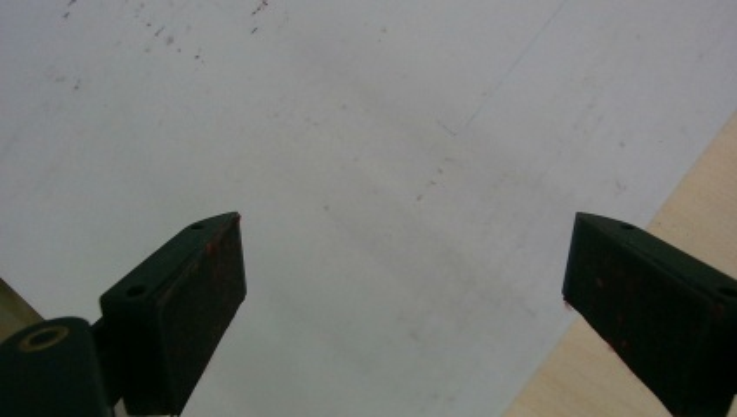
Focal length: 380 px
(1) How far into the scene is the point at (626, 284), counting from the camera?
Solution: 7.8 cm
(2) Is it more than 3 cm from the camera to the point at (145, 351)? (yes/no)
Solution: Yes
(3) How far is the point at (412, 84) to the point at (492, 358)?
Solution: 17.0 cm
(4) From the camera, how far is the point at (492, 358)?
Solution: 21.6 cm
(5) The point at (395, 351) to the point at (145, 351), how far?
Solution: 17.5 cm
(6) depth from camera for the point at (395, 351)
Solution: 21.8 cm
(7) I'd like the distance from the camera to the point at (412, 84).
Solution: 23.4 cm
